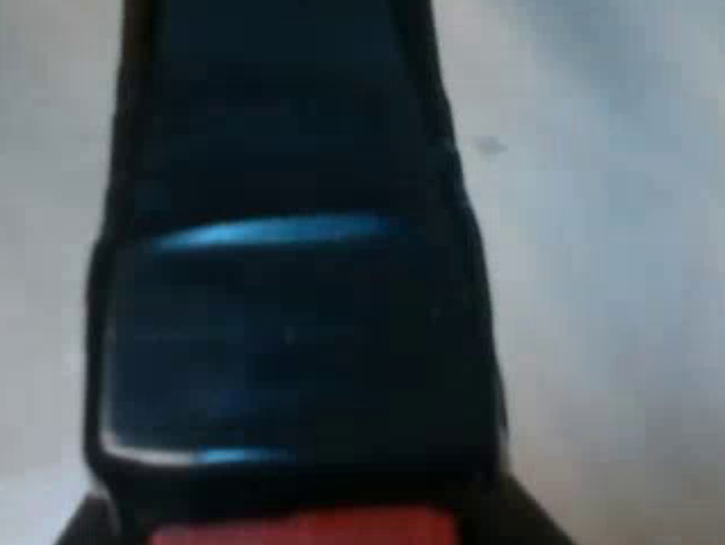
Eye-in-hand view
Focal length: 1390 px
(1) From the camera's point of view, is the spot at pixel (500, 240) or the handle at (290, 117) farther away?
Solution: the spot at pixel (500, 240)
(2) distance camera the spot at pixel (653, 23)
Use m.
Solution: 0.257 meters
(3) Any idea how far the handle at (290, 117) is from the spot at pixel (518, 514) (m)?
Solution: 0.030 meters
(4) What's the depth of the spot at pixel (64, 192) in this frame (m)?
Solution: 0.242 meters
